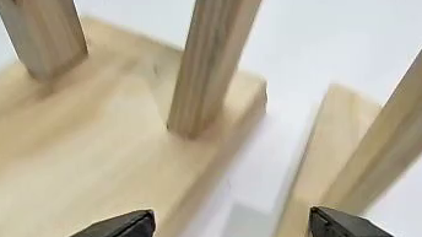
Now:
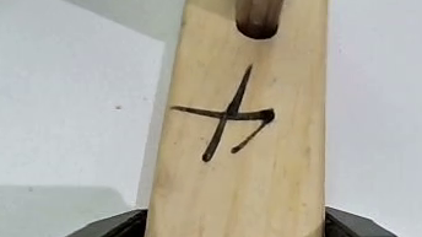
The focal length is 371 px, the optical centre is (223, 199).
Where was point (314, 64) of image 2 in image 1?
out of view
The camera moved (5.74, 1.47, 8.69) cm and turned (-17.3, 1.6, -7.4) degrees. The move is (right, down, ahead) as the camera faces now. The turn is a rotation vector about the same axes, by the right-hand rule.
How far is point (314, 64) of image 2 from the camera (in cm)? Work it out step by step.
In image 1: out of view, so can't triangulate
Depth by eye ~ 9.9 cm
